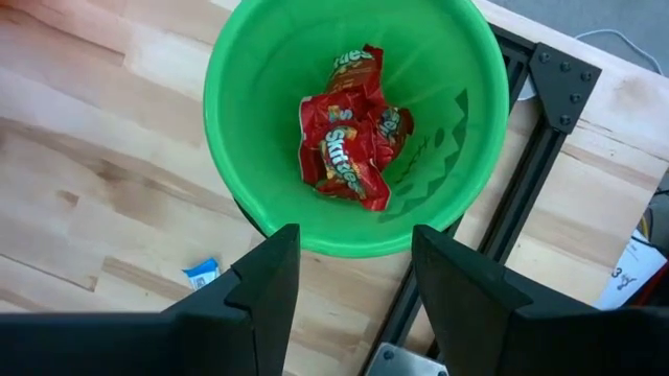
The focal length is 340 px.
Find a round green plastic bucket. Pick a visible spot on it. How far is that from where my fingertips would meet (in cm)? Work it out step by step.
Where the fingertips would meet: pixel (365, 243), depth ≈ 10.9 cm
Round green plastic bucket: pixel (284, 37), depth ≈ 22.3 cm
Ahead = object depth - fingertip depth = 22.3 - 10.9 = 11.4 cm
Right of the fingertips ≈ -4.2 cm
Down from the fingertips ≈ -11.6 cm
Total distance = sqrt(ahead^2 + right^2 + down^2) = sqrt(11.4^2 + (-4.2)^2 + (-11.6)^2) = 16.8 cm
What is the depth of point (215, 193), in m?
0.328
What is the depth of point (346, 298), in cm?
33.7
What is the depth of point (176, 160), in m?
0.325
